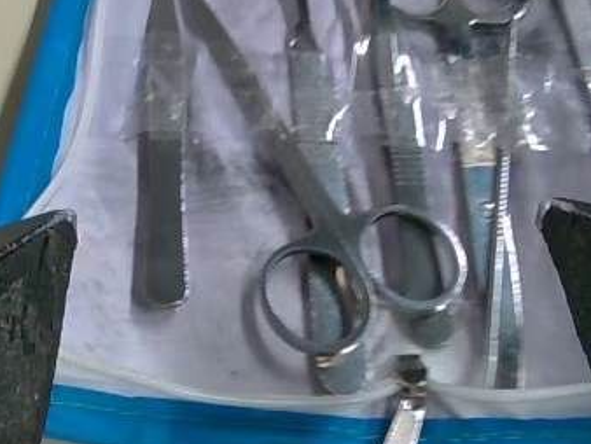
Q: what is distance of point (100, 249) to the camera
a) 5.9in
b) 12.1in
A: a
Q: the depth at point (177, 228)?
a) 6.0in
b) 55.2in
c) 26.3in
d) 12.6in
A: a
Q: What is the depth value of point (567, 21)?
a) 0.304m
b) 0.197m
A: b
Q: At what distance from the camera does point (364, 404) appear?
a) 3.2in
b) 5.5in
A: b
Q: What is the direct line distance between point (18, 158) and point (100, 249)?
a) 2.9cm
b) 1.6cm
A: a
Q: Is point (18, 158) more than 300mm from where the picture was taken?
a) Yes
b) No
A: b
